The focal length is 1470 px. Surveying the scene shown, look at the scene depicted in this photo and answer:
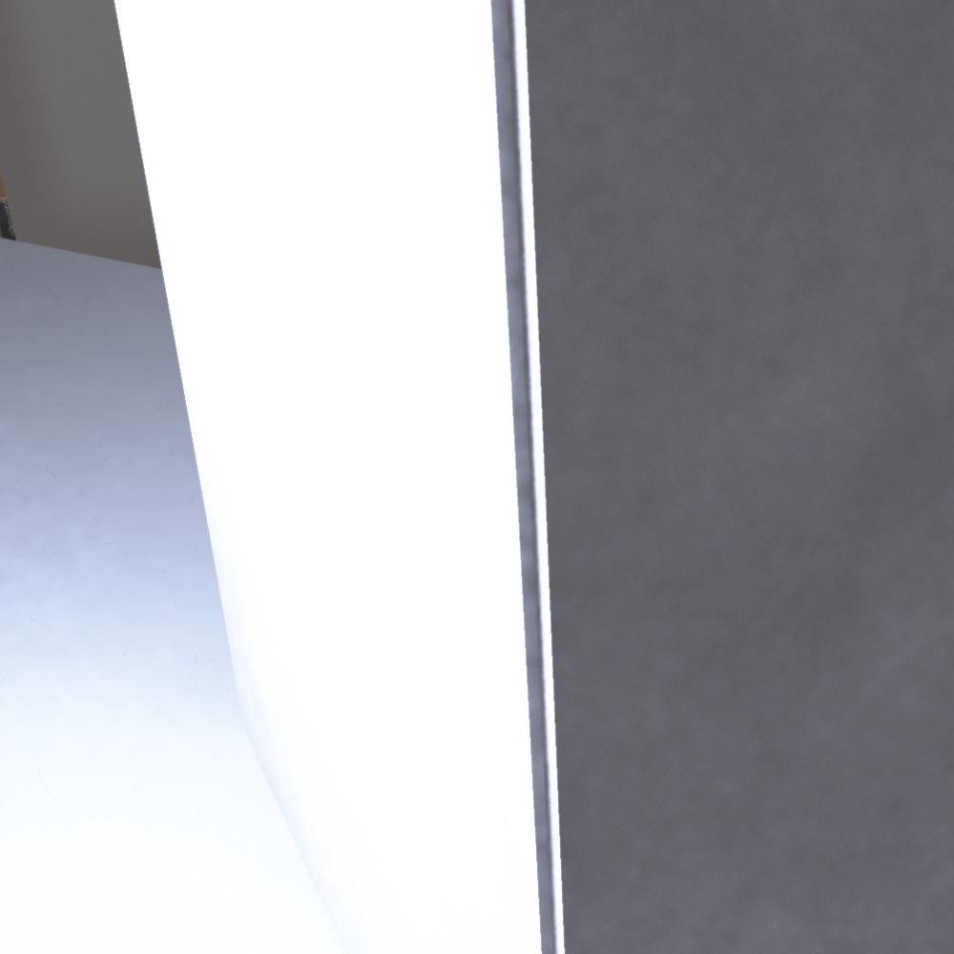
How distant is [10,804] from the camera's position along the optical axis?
2.801 ft

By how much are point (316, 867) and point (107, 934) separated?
114 mm

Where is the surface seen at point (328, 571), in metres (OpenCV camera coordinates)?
(-0.055, 0.035, 0.548)

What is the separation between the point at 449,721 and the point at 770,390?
155 mm

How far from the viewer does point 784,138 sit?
0.31 metres

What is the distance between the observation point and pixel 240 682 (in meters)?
0.86

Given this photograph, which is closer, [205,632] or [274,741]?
[274,741]

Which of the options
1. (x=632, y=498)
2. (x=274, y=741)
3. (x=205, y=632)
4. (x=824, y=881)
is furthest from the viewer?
(x=205, y=632)

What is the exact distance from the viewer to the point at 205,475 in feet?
2.58

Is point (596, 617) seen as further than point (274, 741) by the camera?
No

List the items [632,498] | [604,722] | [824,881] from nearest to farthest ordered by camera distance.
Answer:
[632,498] → [604,722] → [824,881]

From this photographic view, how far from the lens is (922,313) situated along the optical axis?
346 mm

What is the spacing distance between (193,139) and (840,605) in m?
0.34

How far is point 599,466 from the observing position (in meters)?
0.33

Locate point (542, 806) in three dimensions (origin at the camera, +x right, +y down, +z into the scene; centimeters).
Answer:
(1.7, 8.5, 38.0)

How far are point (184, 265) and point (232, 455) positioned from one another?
0.09 m

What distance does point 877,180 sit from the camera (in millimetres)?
323

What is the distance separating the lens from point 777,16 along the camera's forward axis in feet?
0.97

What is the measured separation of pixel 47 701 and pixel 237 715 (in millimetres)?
127

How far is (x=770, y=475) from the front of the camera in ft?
1.15

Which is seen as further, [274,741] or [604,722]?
[274,741]

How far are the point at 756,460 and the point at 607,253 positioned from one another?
71 mm

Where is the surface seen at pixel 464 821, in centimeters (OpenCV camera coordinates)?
(-0.4, 10.6, 45.0)
